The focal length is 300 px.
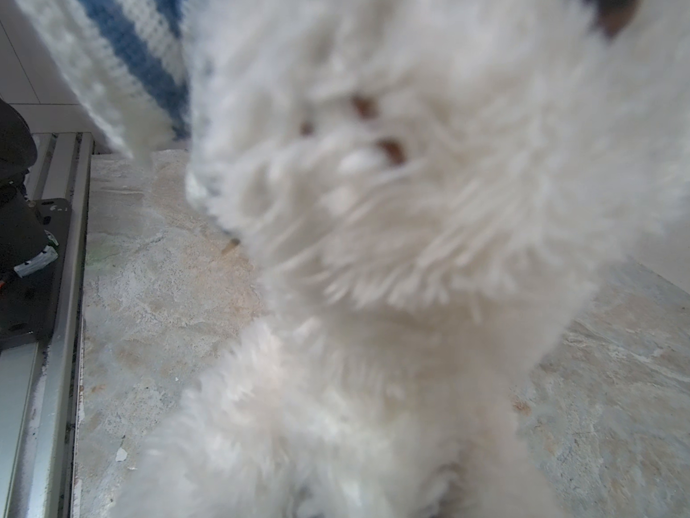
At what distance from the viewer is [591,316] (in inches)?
13.89

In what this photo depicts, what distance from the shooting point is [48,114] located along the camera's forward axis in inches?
19.91

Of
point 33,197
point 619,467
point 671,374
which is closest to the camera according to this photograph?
point 619,467

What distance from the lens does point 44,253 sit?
1.007ft

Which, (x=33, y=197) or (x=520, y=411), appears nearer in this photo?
(x=520, y=411)

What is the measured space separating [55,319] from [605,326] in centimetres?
57.6

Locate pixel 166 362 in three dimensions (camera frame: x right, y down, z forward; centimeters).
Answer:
(-14.9, 8.2, 25.8)

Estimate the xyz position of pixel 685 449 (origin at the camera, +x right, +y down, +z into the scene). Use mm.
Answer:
(308, 159, 241)

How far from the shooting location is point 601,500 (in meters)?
0.206

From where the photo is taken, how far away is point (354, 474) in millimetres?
53

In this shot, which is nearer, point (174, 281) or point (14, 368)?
point (14, 368)

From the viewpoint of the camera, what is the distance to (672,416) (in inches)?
10.38

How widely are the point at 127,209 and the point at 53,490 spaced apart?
30.2 centimetres

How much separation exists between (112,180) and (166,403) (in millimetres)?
347

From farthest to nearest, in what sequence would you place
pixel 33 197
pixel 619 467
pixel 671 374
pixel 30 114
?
pixel 30 114 → pixel 33 197 → pixel 671 374 → pixel 619 467

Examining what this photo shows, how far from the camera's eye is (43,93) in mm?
492

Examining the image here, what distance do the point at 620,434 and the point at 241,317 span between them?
36.5cm

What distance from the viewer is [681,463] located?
0.231 m

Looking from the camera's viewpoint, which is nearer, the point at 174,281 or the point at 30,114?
the point at 174,281

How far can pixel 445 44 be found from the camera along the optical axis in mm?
42

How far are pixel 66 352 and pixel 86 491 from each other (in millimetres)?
113

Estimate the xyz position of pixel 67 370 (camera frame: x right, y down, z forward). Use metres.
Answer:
(-0.216, 0.082, 0.244)
